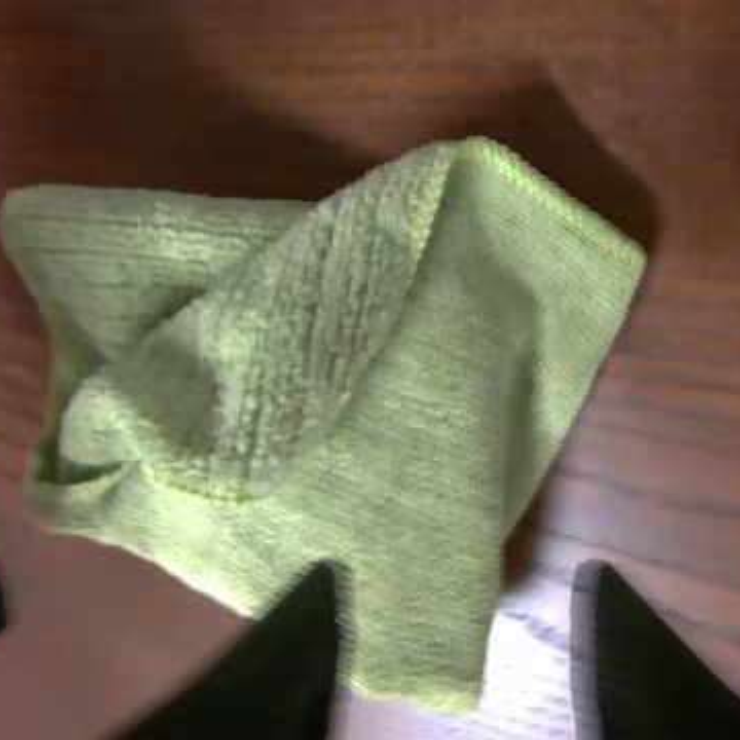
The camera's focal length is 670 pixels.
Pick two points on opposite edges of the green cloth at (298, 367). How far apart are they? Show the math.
True span ≈ 14.7 cm
Endpoints: (12, 258), (549, 463)
Apparent span = √((549 − 12)² + (463 − 258)²) = 575 px
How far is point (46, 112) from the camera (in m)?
0.218
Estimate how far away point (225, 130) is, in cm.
19.7
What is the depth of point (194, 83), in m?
0.197
